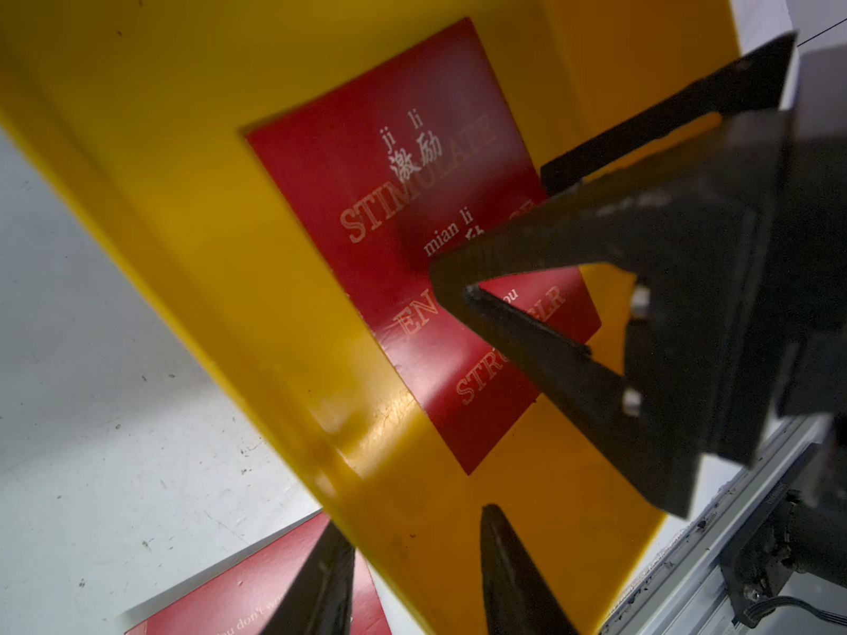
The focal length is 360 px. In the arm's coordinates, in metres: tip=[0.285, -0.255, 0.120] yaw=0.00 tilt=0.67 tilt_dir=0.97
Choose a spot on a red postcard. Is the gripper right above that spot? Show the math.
Red postcard: at (398, 164)
Going straight down, the gripper lands at: (373, 480)
Gap right in the picture ≈ 0.005 m
Gap up in the picture ≈ 0.102 m
Picture right, in the arm's axes = (cos(yaw), sin(yaw)) = (cos(0.00), sin(0.00)) = (1.000, 0.000)
Picture up, in the arm's axes = (-sin(yaw), cos(yaw)) = (0.000, 1.000)
Move = gap right × picture right + gap up × picture up = 0.005 × (1.000, 0.000) + 0.102 × (0.000, 1.000) = (0.005, 0.102) m
Goal = tip + move = (0.285, -0.255) + (0.005, 0.102) = (0.290, -0.153) m
Distance to move = √(0.005² + 0.102²) = 0.102 m
Lined up (within 0.02 m)? 0.102 ≥ 0.02, so no
